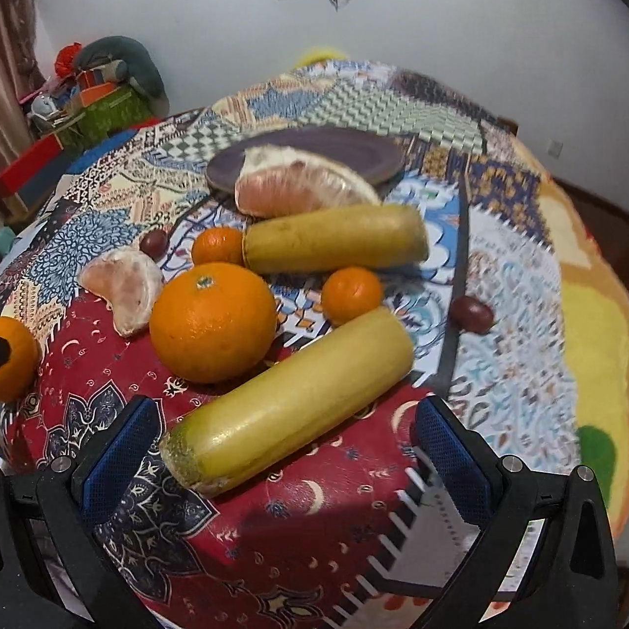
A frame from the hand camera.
> For the big orange @ x=214, y=318 to come late in a sideways sweep across the picture, which side should the sweep start on, left or right?
right
> If you faced the camera, which of your ears, right or left, would be farther from the big orange @ x=214, y=318?
left
